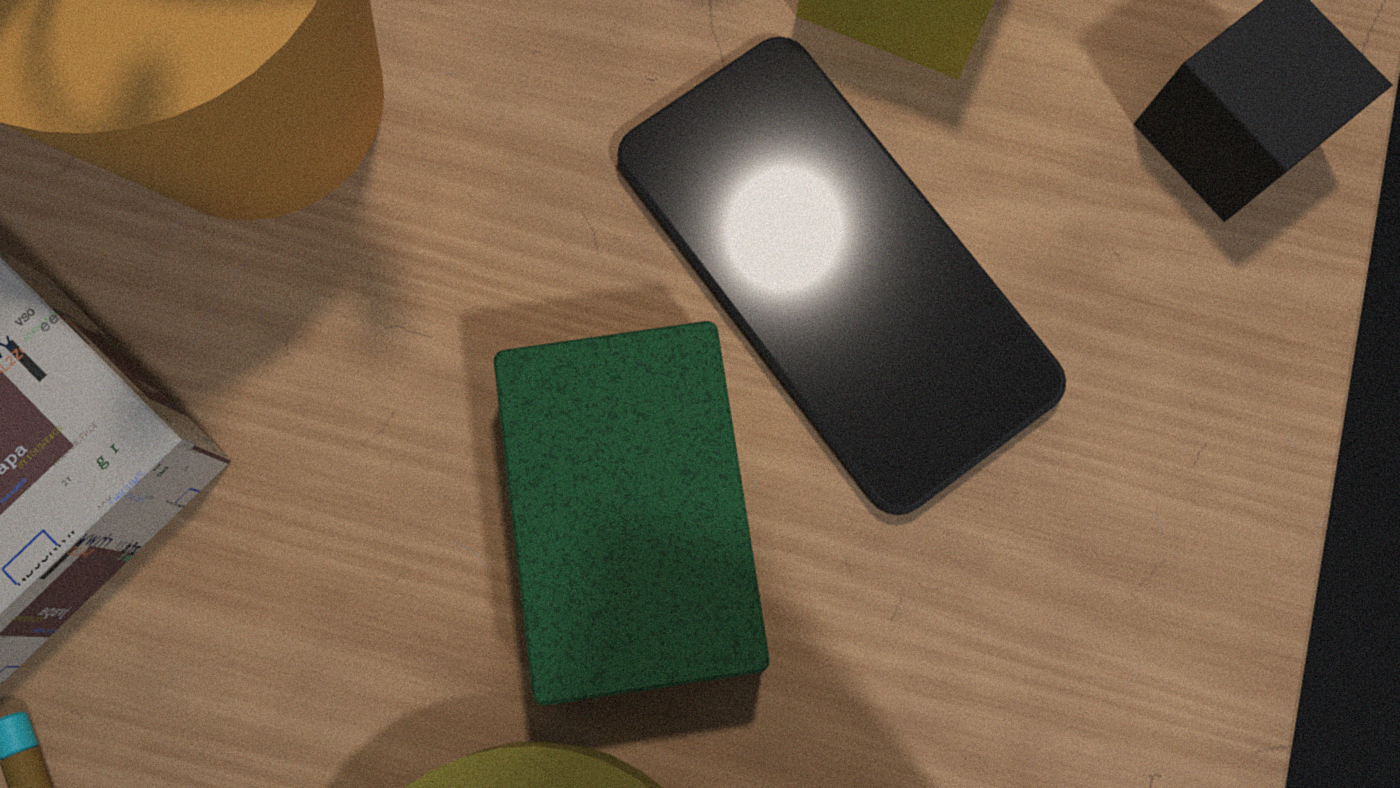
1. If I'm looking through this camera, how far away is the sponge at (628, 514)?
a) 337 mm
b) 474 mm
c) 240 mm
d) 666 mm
a
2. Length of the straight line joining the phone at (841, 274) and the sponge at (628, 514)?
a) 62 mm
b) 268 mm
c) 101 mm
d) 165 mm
c
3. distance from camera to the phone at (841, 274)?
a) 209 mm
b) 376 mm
b
